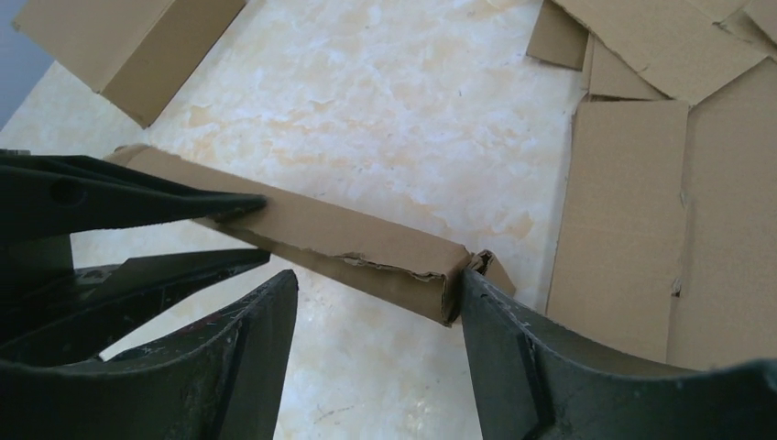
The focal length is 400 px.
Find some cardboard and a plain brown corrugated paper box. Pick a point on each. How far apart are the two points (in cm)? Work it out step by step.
Cardboard: at (387, 258), depth ~ 15.1 cm
Plain brown corrugated paper box: at (130, 45), depth ~ 39.9 cm
Difference across the image ~ 32.7 cm
Depth difference = 39.9 - 15.1 = 24.8 cm
Straight-line distance = sqrt(difference across the image**2 + depth difference**2) = sqrt(32.7**2 + 24.8**2) = 41.0 cm
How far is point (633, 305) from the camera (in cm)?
21.3
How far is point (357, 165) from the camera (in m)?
0.340
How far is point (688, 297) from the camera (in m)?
0.207
